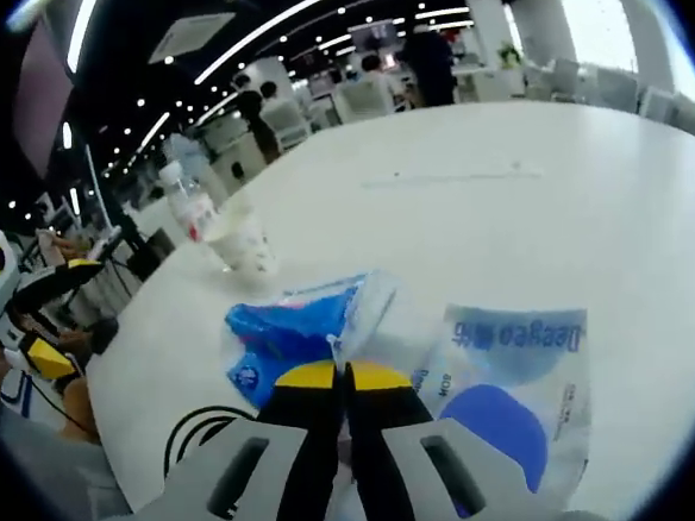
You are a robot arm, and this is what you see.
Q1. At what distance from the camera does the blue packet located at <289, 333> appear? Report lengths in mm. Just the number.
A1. 138

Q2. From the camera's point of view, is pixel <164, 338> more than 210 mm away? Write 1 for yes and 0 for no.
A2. 1

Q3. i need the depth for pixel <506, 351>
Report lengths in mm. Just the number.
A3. 124

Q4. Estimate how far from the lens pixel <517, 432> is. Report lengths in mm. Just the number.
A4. 87

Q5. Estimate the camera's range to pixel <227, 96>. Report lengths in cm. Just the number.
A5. 384.6

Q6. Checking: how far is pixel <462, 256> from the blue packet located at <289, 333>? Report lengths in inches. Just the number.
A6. 6.5

